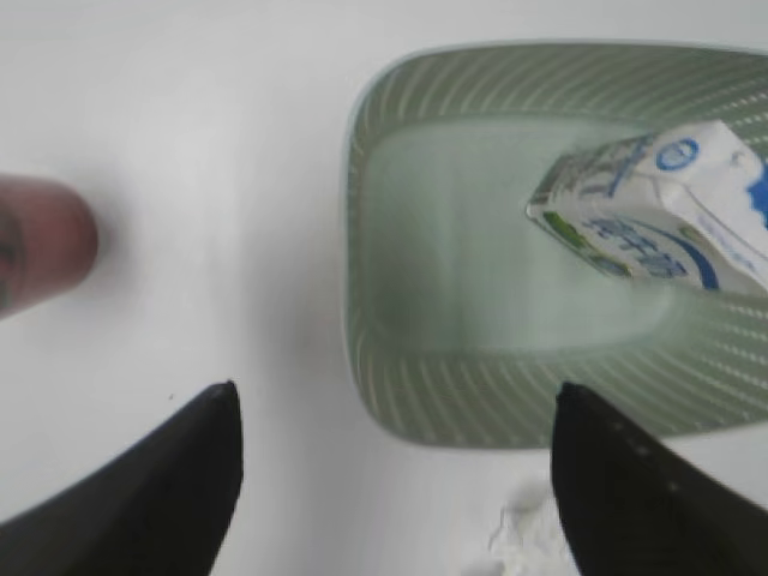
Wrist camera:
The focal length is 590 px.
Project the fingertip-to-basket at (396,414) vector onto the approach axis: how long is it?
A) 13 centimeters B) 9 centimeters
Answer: A)
